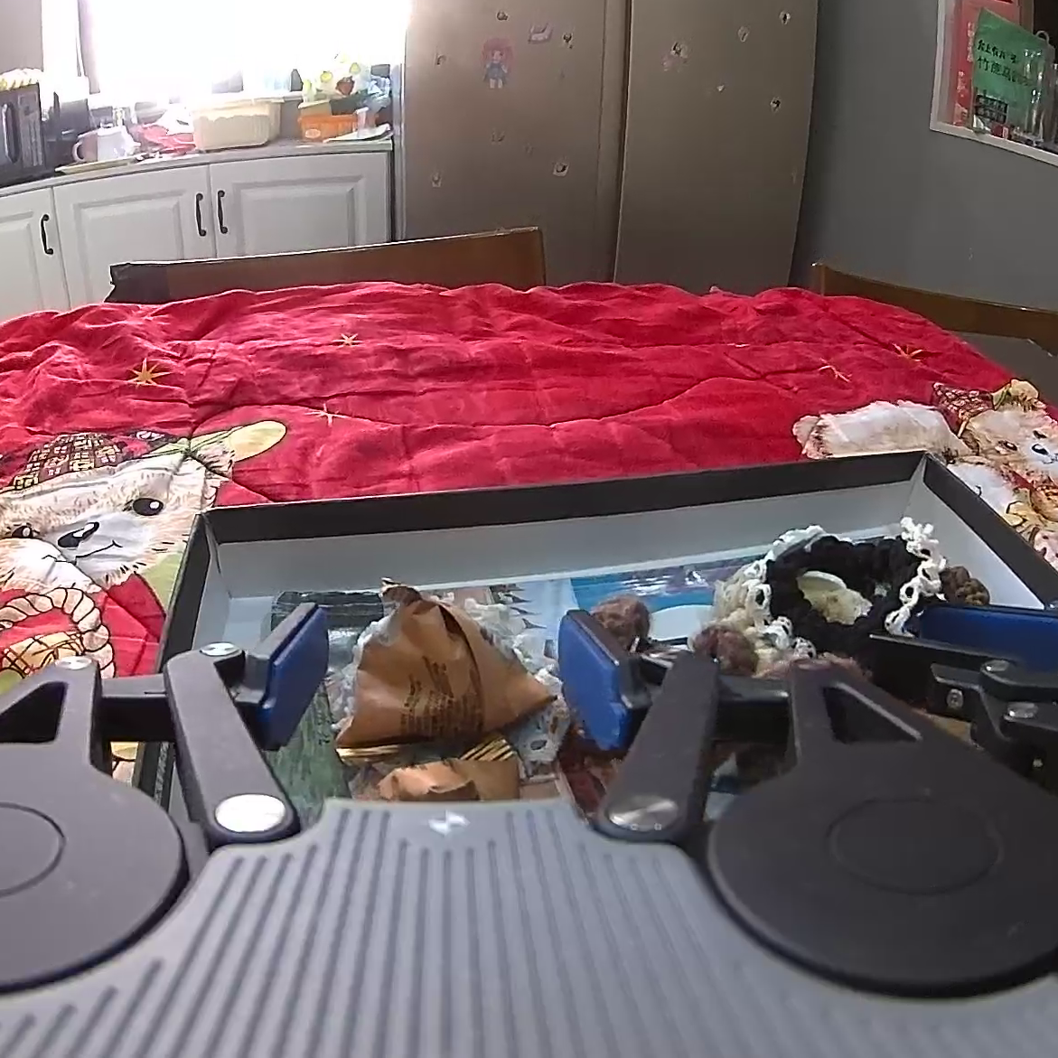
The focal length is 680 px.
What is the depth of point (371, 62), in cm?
164.4
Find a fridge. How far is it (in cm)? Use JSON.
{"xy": [606, 72], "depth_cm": 116.2}
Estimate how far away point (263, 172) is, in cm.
151.8
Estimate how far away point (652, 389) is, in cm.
39.0
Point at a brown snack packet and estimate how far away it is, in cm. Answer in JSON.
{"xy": [431, 676], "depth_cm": 15.3}
